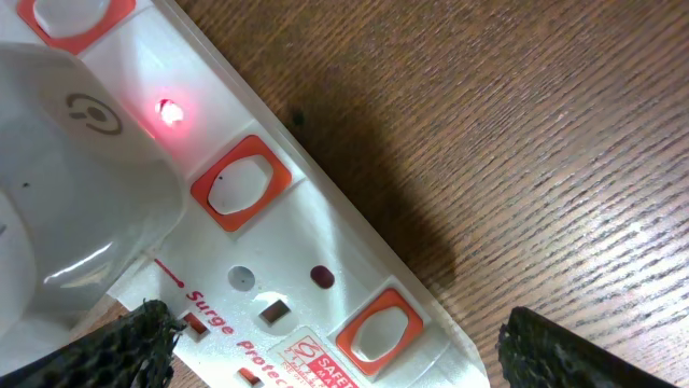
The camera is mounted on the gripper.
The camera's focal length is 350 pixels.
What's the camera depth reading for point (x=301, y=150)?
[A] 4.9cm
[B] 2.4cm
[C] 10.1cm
C
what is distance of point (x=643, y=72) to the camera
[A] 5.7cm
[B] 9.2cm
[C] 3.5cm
B
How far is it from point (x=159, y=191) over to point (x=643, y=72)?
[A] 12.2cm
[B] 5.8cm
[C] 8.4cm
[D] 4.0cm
A
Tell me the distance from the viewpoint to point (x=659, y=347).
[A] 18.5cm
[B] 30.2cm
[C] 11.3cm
C
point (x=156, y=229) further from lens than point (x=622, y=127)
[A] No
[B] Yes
A
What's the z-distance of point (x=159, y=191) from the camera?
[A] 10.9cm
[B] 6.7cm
B
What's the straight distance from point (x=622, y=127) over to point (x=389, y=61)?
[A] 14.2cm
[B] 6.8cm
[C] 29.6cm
B
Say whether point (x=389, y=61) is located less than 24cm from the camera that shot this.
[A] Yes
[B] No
A
